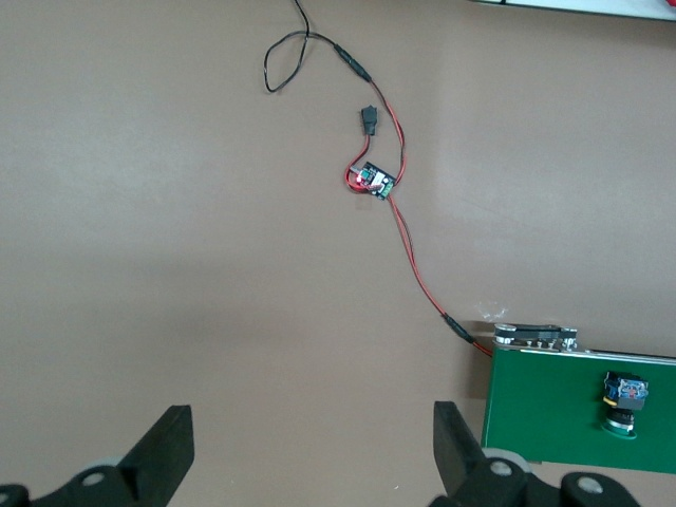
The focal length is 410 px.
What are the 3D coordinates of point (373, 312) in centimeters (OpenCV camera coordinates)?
(4.7, 7.8, 59.7)

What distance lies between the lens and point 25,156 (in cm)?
57.7

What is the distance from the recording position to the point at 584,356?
1.742ft

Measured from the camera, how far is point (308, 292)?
23.43 inches

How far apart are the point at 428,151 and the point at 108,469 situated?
1.778ft

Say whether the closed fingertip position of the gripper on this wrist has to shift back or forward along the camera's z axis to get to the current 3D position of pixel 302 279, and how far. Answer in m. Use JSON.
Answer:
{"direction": "forward", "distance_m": 0.429}

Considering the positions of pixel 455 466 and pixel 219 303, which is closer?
pixel 455 466

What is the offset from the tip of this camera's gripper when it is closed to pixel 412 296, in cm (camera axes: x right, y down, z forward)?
(11.3, -0.7, 42.9)

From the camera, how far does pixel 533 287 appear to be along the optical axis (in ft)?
1.938

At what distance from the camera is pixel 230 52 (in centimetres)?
56.3

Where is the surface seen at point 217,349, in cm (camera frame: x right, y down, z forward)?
(-18.4, 13.4, 60.4)

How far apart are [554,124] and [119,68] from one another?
611mm

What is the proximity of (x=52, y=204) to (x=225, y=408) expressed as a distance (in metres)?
0.389

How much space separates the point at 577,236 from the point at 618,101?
7.59 inches

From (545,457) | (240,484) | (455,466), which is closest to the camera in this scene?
(455,466)

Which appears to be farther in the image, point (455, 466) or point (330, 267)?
point (330, 267)

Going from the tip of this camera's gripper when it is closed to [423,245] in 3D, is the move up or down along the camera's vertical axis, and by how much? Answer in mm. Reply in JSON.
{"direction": "up", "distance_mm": 80}

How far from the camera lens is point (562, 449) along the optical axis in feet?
1.770

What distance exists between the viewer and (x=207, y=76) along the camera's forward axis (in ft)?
1.857

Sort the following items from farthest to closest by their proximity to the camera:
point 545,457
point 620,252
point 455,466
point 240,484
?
point 240,484
point 620,252
point 545,457
point 455,466

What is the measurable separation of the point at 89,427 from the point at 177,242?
317 millimetres

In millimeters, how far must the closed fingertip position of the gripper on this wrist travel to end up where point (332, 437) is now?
497

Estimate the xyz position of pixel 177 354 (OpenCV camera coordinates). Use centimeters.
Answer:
(-24.2, 14.3, 60.5)

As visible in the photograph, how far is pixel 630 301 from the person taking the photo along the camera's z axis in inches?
23.27

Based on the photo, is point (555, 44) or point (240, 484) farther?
point (240, 484)

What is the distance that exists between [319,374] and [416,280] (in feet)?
0.654

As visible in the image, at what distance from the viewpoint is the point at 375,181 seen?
0.569 meters
